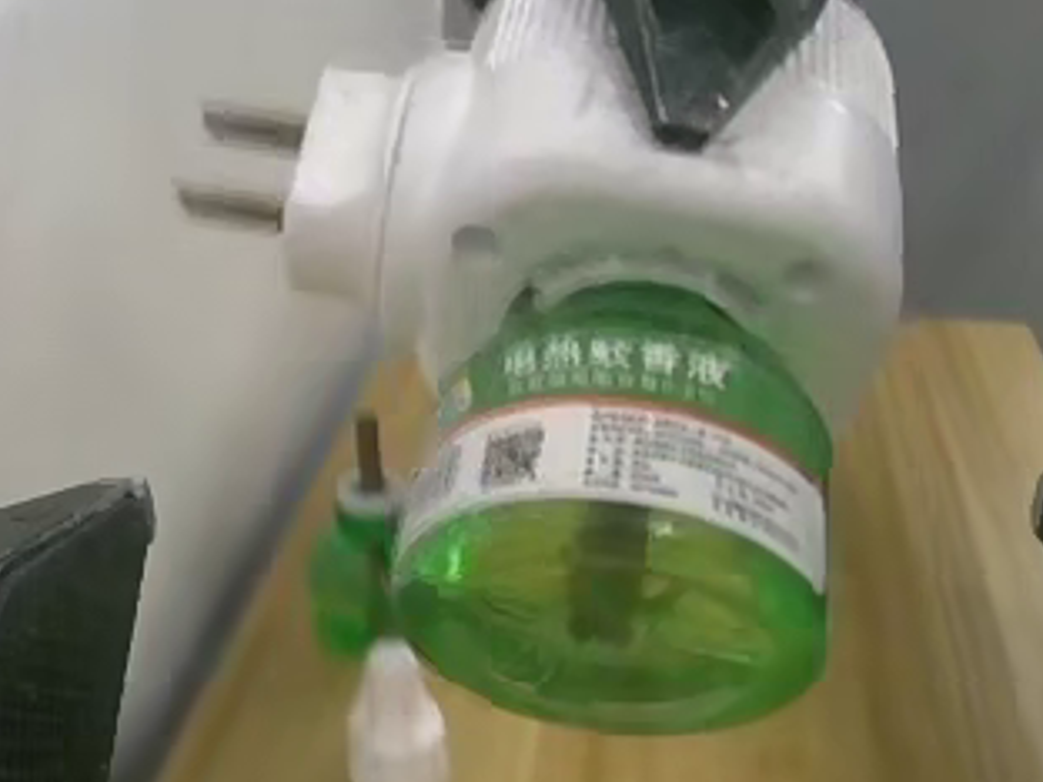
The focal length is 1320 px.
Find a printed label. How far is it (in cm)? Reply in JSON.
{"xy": [600, 449], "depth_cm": 11.2}
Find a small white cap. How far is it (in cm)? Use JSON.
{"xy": [399, 730], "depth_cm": 31.3}
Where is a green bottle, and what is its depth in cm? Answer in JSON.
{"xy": [613, 523], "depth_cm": 11.0}
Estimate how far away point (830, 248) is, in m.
0.126
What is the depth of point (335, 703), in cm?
35.0
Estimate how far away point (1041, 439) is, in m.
0.440
